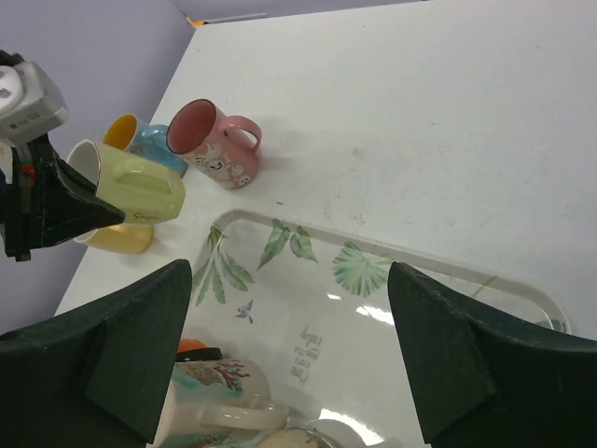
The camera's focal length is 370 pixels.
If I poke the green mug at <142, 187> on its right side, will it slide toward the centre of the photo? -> no
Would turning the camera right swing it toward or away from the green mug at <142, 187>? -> away from
